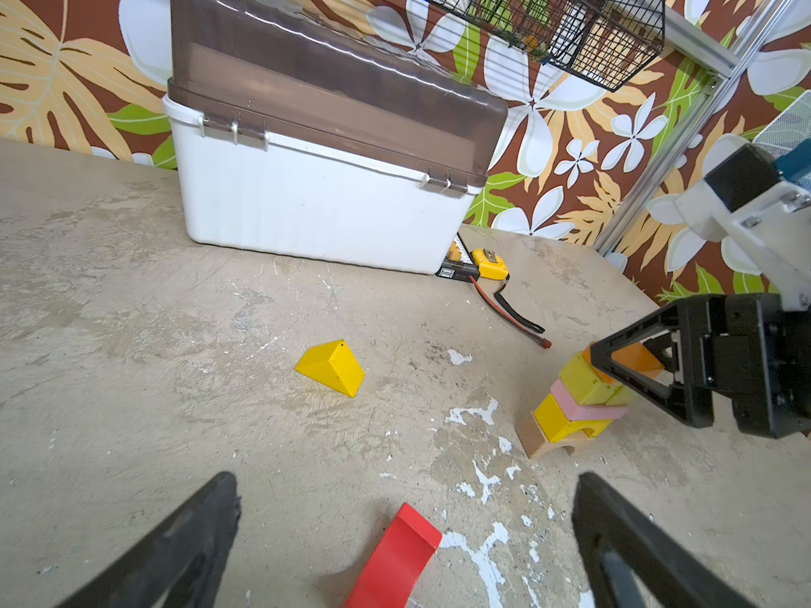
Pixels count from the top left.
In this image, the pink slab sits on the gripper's right.
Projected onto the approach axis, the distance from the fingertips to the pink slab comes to 5.7 inches.
